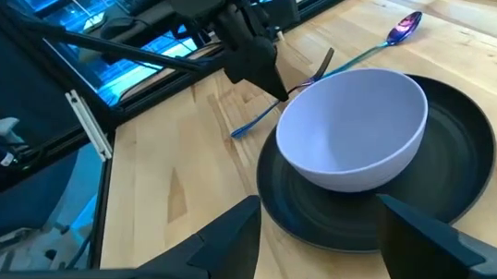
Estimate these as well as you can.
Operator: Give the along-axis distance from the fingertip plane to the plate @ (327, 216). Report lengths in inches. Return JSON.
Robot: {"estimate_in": 7.3}
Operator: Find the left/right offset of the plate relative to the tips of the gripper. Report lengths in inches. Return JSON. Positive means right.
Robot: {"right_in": 1.0}
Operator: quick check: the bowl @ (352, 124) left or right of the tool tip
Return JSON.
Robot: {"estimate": "right"}
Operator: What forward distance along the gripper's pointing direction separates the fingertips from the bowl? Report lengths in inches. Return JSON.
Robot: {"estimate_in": 10.4}
